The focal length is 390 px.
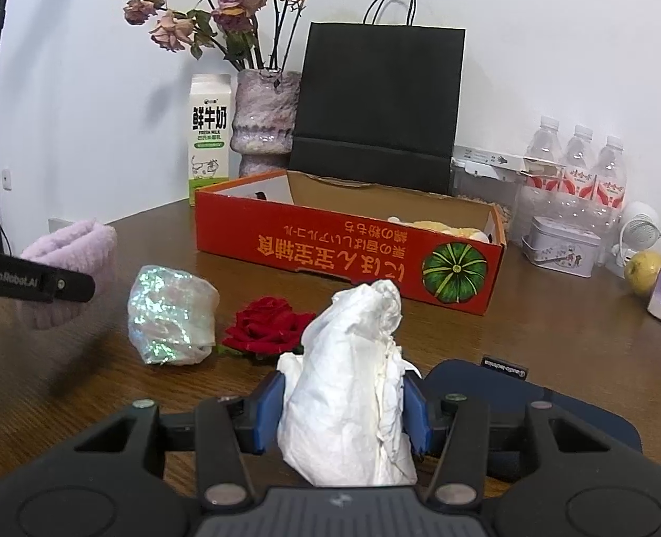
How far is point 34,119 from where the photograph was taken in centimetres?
99.9

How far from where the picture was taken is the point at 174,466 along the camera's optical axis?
0.519 feet

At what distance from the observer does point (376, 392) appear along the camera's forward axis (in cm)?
12.4

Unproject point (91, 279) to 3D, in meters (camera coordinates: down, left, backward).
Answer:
(0.005, 0.155, -0.219)

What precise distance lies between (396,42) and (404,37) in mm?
15

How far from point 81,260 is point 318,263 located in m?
0.227

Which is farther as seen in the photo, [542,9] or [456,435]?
[542,9]

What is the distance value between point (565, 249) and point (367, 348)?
0.491 meters

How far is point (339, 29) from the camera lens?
539mm

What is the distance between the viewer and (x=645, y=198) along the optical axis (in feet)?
1.731

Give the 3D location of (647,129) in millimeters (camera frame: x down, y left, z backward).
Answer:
(-257, -558, -491)

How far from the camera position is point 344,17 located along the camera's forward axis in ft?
2.047

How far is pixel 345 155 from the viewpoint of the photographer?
0.594m

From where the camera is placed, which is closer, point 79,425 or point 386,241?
point 79,425

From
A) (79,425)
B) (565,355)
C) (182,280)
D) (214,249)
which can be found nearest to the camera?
(79,425)

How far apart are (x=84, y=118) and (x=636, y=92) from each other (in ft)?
4.343

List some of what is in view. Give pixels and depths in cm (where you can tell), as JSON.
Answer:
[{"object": "pear", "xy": [644, 270], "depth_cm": 42.0}, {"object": "tin", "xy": [559, 244], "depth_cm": 49.6}, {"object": "lilac band", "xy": [70, 250]}, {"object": "crumpled white tissue", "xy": [349, 381], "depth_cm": 12.1}]

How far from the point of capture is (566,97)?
0.537 m
